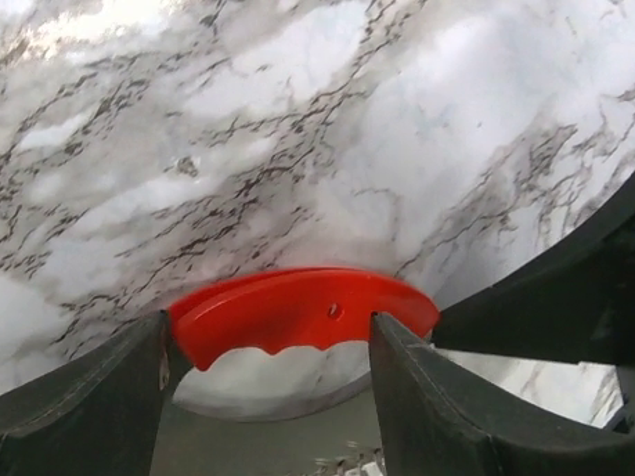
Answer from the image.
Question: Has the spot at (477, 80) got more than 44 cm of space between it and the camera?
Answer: no

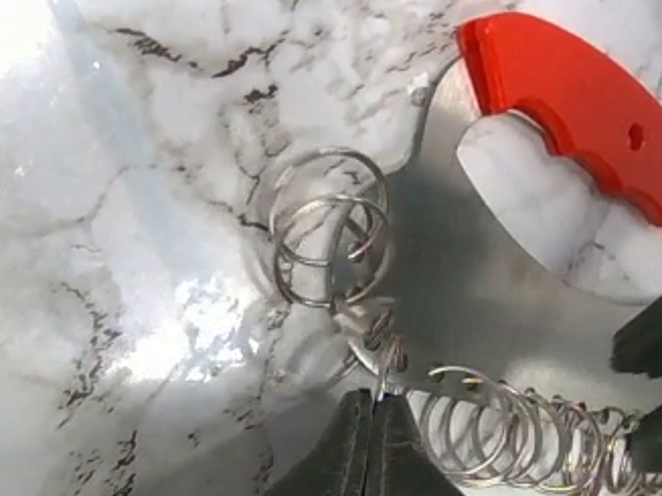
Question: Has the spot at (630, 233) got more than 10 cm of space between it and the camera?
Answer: yes

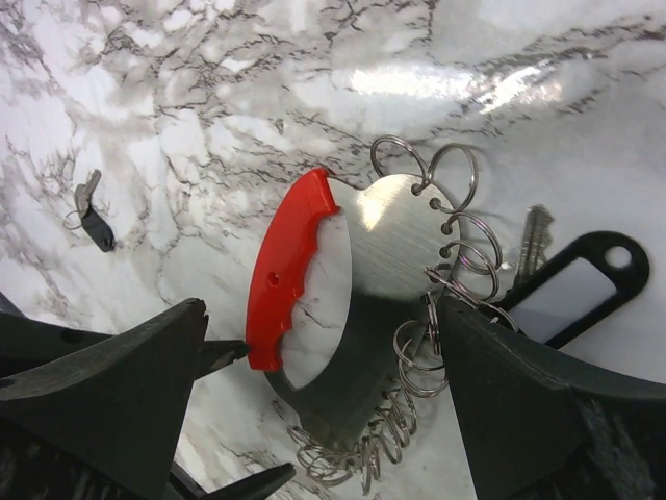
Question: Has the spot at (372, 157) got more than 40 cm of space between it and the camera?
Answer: no

